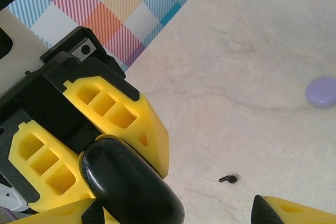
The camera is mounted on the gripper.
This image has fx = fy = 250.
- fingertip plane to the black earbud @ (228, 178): 26 cm
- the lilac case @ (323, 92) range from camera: 38 cm
